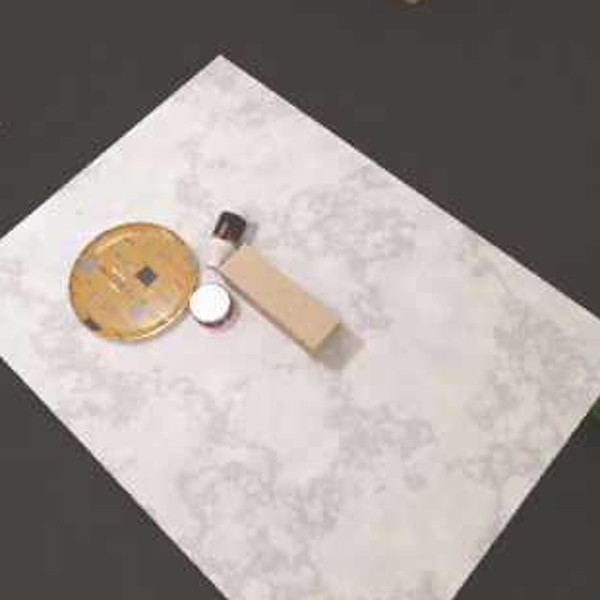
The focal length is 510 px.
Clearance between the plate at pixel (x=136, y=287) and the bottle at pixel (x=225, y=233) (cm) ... 2.6
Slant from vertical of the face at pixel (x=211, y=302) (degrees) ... 90
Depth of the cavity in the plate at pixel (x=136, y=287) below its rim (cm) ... 1.5
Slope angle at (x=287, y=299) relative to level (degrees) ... 0
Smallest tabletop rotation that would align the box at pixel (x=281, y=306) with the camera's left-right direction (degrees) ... 42
